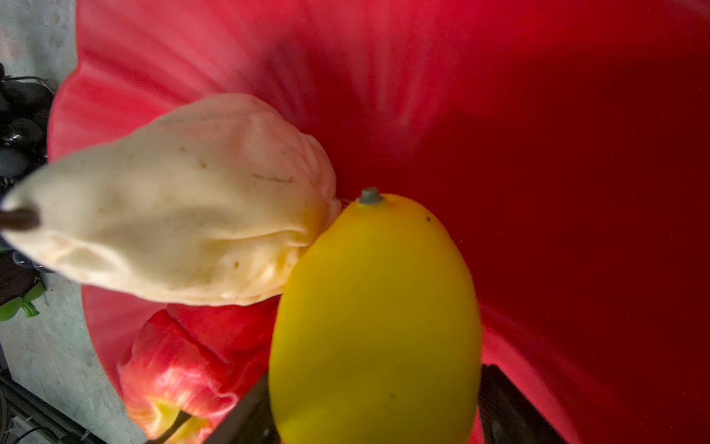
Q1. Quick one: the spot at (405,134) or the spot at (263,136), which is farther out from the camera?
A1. spot at (405,134)

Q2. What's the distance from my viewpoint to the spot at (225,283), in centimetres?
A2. 7.8

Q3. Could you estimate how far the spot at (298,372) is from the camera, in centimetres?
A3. 7.0

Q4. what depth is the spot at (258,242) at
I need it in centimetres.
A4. 8.0

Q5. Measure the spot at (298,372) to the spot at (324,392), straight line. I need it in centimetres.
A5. 0.7

